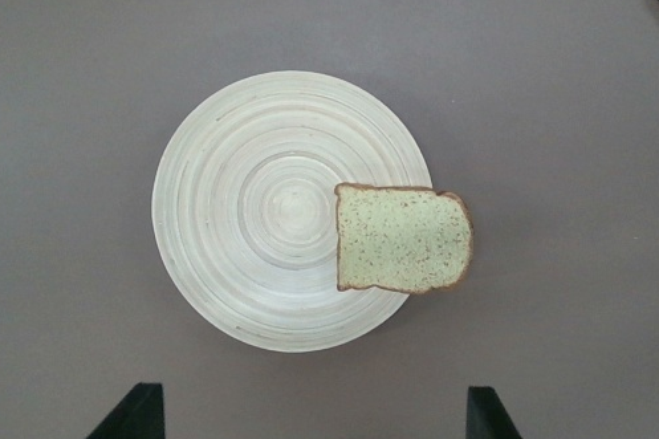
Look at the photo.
Input: Relative to my fingertips, how far to the side is the bread at pixel (403, 236)? A rough figure will do. Don't use digits.
Output: right by six centimetres
Input: how much to move the arm left or right and up or down so it lines up with the plate at pixel (249, 170)
A rough figure will do. Don't use digits.
Output: left by ten centimetres, then up by six centimetres
Input: How deep is the bread at pixel (403, 236) relative to the fingertips, in the gripper's pointing direction? A rough figure will do. Don't use digits.
Output: thirty-six centimetres
Input: Lateral offset direction of the darker crust at pixel (356, 186) relative to the TCP: left or right?
Output: right
Input: In the gripper's frame, where vertically is the darker crust at pixel (356, 186) compared with the gripper's line of pointing? A rough figure will do. Don't use digits.
Output: up by five centimetres
